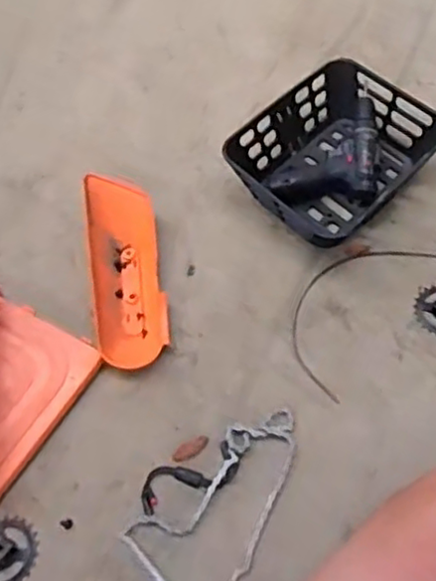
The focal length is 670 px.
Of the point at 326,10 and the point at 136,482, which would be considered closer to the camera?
the point at 136,482

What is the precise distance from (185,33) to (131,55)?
0.127 metres

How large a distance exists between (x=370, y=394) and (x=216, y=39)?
82.0 cm

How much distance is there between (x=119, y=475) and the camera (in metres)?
0.971

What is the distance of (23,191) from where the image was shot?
1.225 meters

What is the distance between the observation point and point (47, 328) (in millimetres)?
1053

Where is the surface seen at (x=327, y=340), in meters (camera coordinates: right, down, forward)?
(0.169, 0.074, 1.036)

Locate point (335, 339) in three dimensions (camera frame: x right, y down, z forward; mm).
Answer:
(181, 72, 1036)

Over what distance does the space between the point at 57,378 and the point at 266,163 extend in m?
0.495

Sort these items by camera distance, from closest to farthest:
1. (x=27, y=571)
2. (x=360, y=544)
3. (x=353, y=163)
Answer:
(x=360, y=544)
(x=27, y=571)
(x=353, y=163)

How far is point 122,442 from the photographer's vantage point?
99.1cm

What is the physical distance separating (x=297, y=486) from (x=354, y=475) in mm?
78

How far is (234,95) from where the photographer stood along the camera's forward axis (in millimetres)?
1285

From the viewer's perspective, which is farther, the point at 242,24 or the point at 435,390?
the point at 242,24

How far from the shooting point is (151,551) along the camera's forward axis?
92.9 centimetres

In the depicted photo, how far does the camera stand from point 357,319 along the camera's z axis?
104.9cm

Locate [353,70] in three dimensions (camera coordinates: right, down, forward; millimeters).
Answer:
(247, -401, 1159)

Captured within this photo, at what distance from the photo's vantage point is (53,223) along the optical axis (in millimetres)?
1186

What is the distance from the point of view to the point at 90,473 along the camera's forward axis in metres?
0.981

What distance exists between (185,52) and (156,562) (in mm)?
952

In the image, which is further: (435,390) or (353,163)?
(353,163)

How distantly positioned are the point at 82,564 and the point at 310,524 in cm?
29.6

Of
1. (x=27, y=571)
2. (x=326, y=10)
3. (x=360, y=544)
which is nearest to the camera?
(x=360, y=544)
